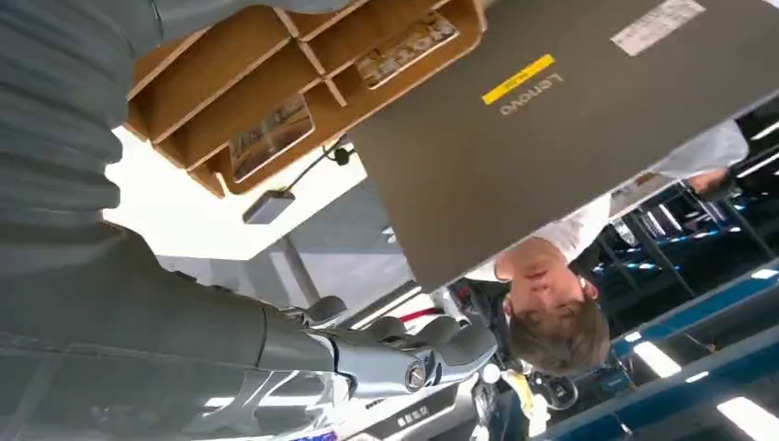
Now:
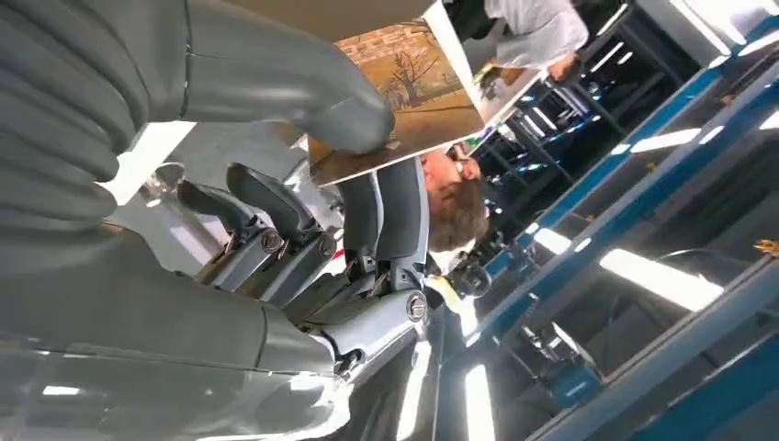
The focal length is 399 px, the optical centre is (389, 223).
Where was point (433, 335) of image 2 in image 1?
[493, 426]
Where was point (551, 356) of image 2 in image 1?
out of view
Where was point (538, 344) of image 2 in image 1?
out of view
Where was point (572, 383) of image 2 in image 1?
out of view
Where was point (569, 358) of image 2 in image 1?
out of view
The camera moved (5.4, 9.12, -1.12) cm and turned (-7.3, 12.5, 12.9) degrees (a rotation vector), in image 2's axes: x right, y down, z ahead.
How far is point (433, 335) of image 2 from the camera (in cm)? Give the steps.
Match in image 1: (493, 426)
Lens distortion: small
With the camera's turn undone = (493, 426) rotated by (7.3, -12.5, -12.9) degrees = (435, 343)
Shift in y = 343 - 335 = 8 px, too small to triangulate
Depth ≈ 532.6 cm
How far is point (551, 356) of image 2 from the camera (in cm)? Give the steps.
Match in image 1: out of view, so can't triangulate
Depth ≈ 212.3 cm
